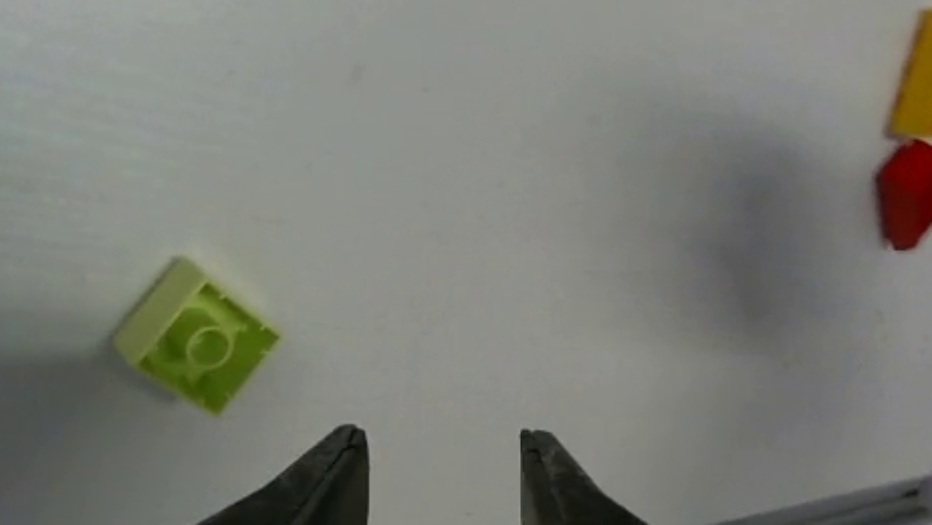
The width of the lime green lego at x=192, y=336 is 1.4 inches.
